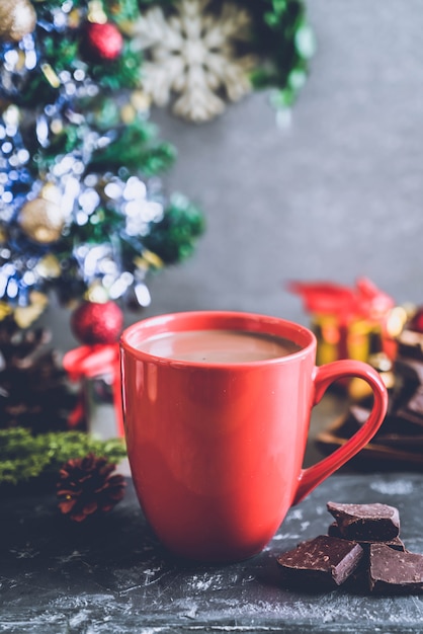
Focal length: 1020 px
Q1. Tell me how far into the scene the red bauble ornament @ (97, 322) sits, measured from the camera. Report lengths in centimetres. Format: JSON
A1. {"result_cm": 61.4}

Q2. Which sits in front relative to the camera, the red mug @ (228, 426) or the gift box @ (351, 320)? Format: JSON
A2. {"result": "red mug"}

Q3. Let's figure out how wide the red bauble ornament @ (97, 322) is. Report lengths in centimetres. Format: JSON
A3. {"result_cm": 3.1}

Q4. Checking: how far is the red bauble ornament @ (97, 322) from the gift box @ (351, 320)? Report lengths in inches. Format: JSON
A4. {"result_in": 7.1}

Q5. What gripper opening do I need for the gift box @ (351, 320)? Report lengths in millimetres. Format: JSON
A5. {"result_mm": 61}

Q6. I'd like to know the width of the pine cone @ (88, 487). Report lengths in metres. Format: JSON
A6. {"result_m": 0.033}

